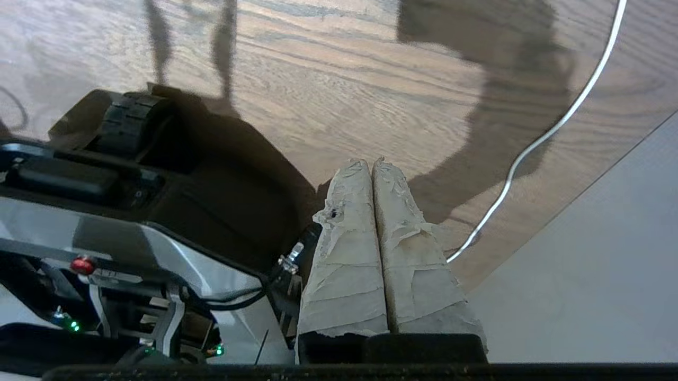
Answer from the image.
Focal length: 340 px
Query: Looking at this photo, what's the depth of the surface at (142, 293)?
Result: Approximately 57.4 centimetres.
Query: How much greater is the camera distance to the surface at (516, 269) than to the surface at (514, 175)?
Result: Approximately 13.0 centimetres.
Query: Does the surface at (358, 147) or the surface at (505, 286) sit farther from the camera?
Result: The surface at (505, 286).
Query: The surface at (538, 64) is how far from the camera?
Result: Approximately 43.0 centimetres.
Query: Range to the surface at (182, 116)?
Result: Approximately 55.9 centimetres.
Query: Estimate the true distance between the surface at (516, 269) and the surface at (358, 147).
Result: Approximately 42.3 centimetres.
